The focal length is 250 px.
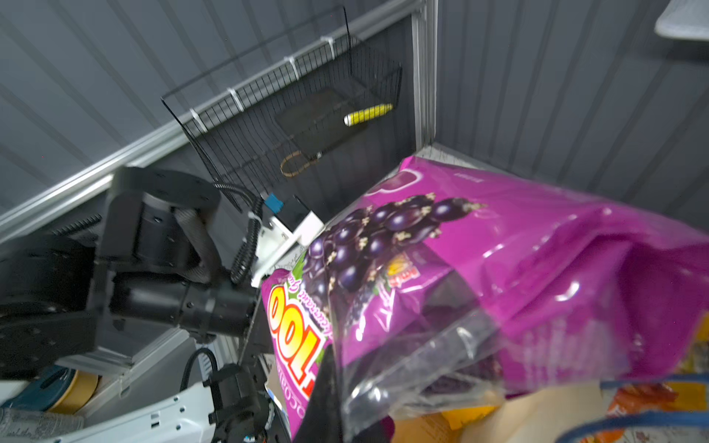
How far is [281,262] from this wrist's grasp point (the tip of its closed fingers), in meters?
0.168

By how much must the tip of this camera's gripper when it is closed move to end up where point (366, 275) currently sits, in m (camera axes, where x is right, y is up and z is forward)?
(0.010, 0.030, -0.003)

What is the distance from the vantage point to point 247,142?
50.6cm

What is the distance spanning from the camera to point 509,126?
610mm

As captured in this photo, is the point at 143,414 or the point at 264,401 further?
the point at 264,401

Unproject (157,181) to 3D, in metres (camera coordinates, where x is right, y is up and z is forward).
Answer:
(-0.138, 0.024, 0.186)

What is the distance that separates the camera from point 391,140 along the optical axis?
77.4cm

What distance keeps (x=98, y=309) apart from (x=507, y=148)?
0.799 m

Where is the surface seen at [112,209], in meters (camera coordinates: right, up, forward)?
(-0.151, 0.004, 0.163)

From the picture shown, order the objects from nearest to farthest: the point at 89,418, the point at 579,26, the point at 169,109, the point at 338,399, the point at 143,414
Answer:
the point at 338,399 < the point at 143,414 < the point at 169,109 < the point at 579,26 < the point at 89,418

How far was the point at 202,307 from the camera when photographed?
8.42 inches

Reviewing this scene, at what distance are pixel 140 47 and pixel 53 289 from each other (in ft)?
1.178

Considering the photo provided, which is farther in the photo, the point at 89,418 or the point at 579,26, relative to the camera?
the point at 89,418

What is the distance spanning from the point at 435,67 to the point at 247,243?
0.698 meters

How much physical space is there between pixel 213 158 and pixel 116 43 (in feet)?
0.644

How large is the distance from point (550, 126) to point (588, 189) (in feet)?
0.514

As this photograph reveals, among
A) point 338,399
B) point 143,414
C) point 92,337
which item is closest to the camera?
point 338,399

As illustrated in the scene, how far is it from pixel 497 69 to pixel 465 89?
0.305 feet

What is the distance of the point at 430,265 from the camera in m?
0.080

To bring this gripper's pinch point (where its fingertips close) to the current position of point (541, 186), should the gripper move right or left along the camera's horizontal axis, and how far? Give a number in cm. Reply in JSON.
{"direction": "right", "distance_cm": 7.1}

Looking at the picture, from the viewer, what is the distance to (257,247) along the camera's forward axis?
0.252 m

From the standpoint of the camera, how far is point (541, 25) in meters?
0.456

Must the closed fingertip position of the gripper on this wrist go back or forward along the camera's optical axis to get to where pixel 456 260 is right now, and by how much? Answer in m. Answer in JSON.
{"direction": "back", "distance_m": 0.017}

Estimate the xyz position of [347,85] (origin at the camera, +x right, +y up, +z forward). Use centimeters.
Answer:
(1.3, 27.6, 56.2)

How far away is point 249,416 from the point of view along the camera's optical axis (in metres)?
0.353

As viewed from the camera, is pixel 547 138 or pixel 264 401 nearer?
pixel 264 401

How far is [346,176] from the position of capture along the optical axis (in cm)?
73.5
